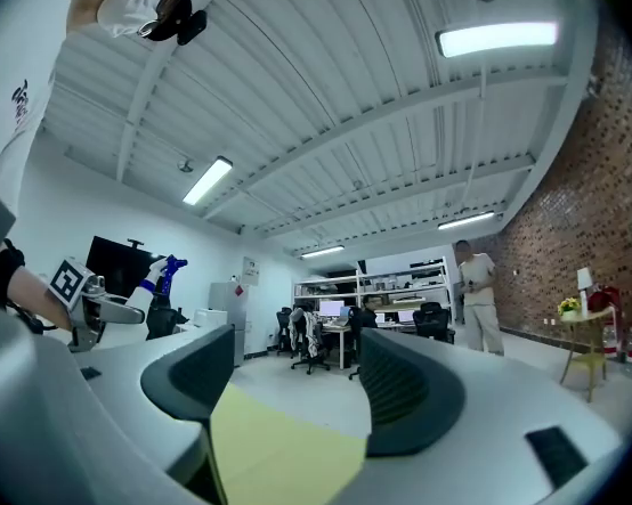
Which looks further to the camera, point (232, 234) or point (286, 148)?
point (232, 234)

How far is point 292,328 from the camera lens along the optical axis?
3.07 meters

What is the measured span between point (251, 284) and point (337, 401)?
2786 mm

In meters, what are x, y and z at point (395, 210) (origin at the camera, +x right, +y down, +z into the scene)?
(1.605, -0.833, 3.283)

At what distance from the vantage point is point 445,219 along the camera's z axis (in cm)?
349.6

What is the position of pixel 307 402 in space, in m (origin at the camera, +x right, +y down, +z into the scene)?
(-0.063, 1.765, 1.667)

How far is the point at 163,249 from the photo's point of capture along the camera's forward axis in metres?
2.41

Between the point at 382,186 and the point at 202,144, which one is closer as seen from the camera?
the point at 202,144

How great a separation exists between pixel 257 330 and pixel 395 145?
13.807 feet

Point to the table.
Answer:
[588, 317]

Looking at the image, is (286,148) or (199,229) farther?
(199,229)

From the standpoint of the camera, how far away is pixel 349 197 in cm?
290.1

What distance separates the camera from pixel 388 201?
8.934 ft

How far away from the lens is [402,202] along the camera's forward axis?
3019mm

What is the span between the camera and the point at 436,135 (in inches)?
64.00

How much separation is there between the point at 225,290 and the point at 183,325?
985 mm

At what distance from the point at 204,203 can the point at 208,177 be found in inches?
56.45

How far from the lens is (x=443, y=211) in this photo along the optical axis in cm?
326.8
